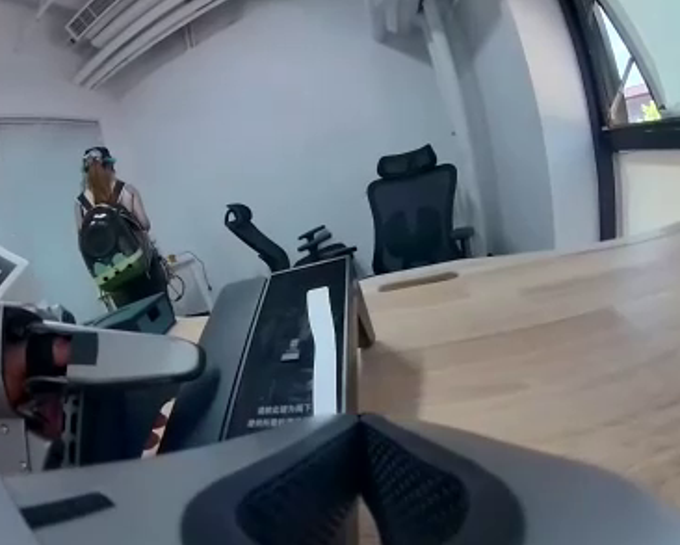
> Compute the depth of the telephone at (279, 345) in camera coordinates.
16.9 centimetres
> Depth-wise, pixel (183, 380) or pixel (387, 276): which comes first?
pixel (183, 380)
> How much distance separates the camera from pixel (439, 412)?
16.6 centimetres
